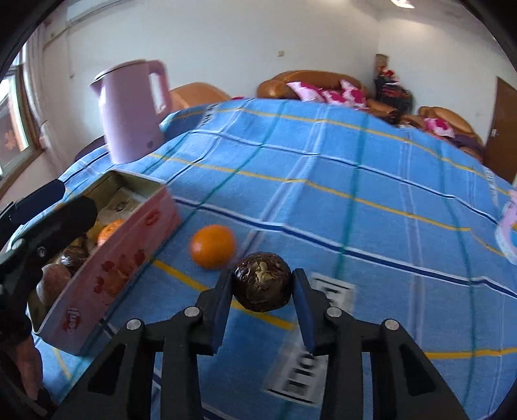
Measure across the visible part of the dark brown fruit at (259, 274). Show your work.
Actual span: about 3.5 cm
Edges: (256, 252), (266, 311)
Span in pixels = sqrt((266 - 256)^2 + (311 - 252)^2) = 60 px
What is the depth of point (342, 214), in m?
0.192
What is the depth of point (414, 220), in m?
0.178
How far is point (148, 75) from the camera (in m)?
0.275
